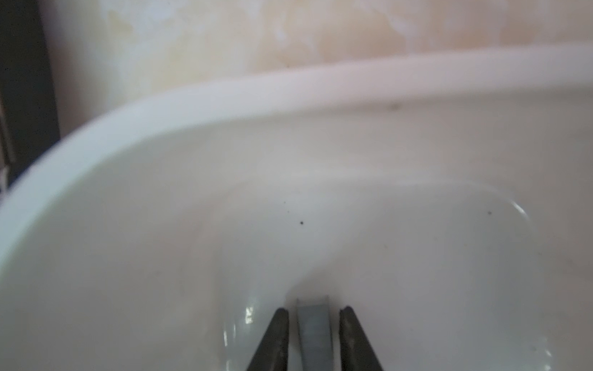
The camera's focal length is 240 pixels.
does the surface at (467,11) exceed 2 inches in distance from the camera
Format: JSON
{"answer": true}
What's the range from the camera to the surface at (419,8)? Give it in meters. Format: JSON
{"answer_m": 0.093}
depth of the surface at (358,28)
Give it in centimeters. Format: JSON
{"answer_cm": 9.5}
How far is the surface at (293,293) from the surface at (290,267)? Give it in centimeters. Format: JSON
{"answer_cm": 1.0}
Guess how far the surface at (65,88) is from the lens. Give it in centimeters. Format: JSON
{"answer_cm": 10.7}
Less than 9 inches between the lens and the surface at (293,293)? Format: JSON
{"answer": true}
